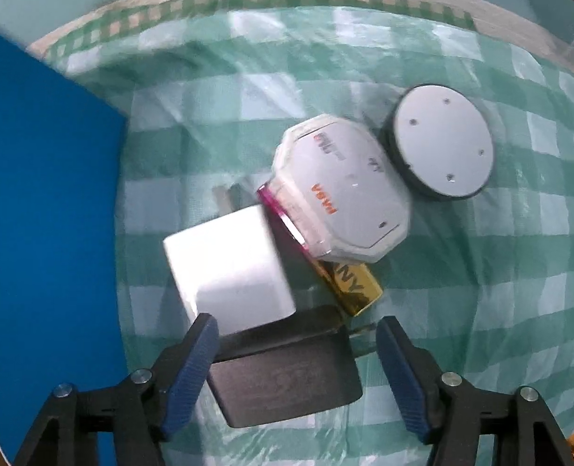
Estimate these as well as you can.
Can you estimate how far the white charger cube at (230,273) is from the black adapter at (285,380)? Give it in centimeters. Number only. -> 5.0
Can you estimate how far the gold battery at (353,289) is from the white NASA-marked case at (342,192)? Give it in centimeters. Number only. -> 4.8
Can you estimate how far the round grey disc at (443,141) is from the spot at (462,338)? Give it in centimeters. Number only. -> 11.3
